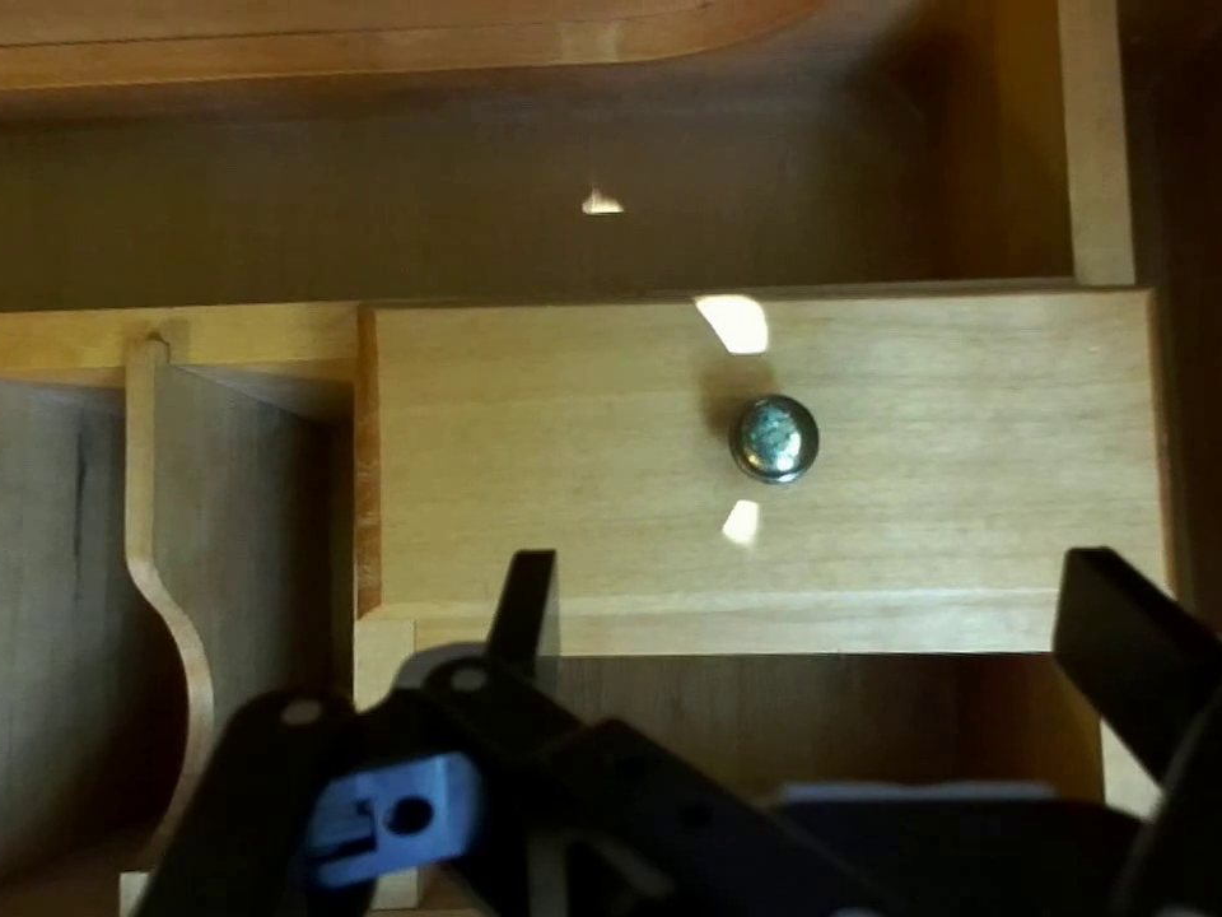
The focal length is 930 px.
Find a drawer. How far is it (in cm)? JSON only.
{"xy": [569, 473], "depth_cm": 25.4}
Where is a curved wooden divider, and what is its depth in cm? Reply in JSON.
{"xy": [141, 510], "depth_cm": 26.9}
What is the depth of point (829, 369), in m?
0.257
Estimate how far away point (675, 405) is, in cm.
25.5
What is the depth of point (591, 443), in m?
0.255
